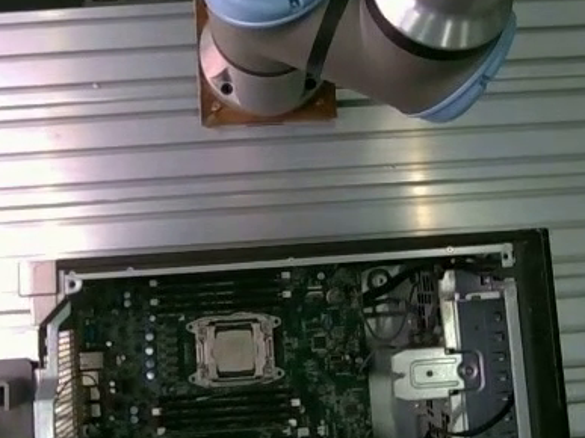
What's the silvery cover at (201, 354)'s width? 3.3 inches
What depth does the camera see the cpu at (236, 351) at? 25.4 inches
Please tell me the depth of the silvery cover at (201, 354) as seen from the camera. 25.5 inches
